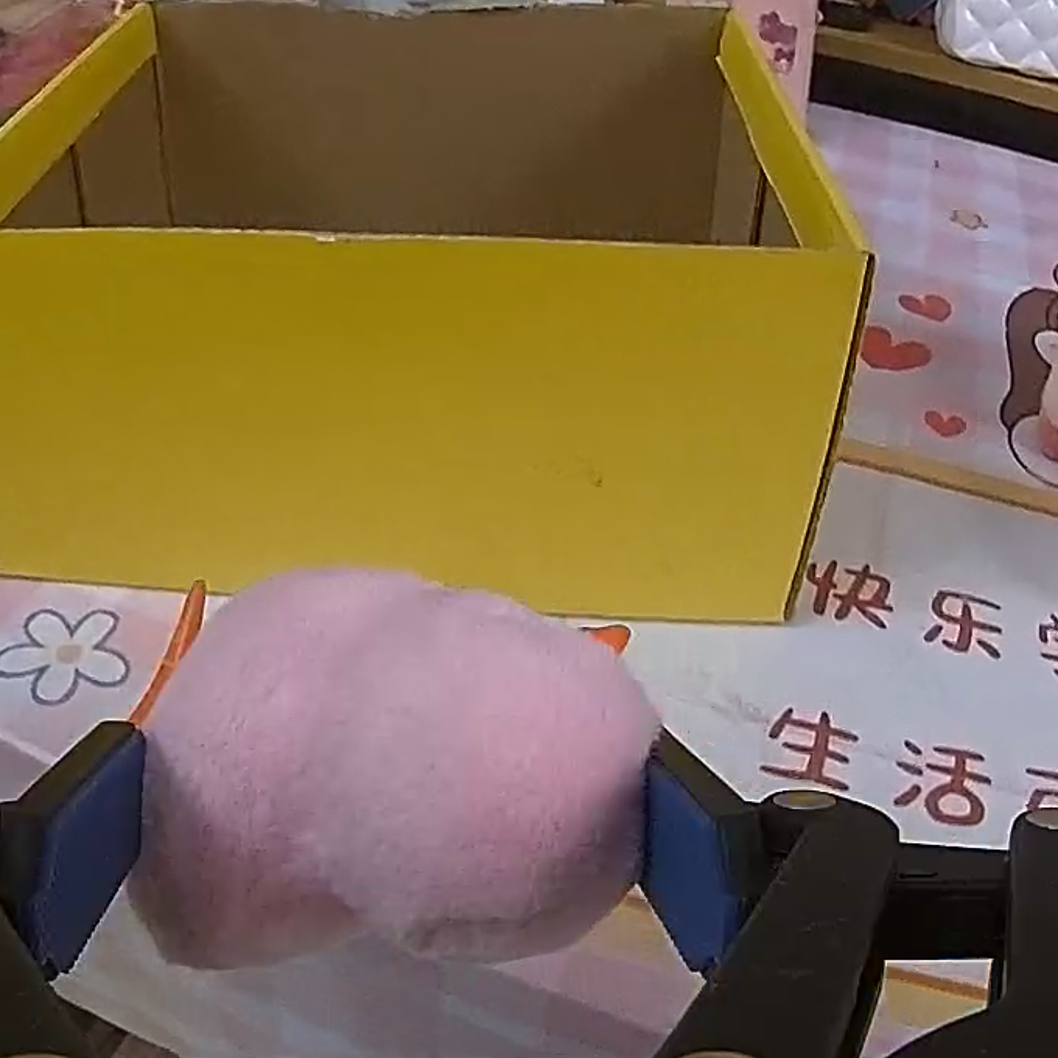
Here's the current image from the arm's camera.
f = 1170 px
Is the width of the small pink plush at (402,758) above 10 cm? no
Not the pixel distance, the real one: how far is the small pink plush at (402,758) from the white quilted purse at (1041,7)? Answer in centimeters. 67.7 cm
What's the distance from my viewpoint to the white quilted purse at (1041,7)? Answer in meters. 0.574 m
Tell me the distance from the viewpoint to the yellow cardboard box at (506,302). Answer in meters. 0.265 m
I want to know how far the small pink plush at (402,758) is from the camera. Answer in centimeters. 12.0 cm
